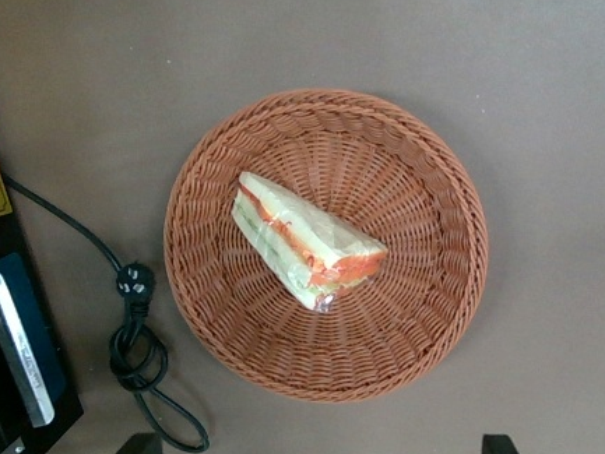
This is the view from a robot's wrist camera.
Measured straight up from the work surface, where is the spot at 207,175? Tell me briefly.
It's 3.8cm up.
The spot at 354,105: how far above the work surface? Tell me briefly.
Its height is 5.4cm.
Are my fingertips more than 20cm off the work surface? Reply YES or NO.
YES
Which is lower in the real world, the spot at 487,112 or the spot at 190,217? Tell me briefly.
The spot at 487,112 is lower.
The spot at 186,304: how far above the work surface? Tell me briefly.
It's 5.1cm up.
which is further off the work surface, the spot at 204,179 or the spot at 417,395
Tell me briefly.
It's the spot at 204,179.
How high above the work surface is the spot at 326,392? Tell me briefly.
It's 4.8cm up.
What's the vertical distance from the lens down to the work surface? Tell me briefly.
It's 52.2cm up.
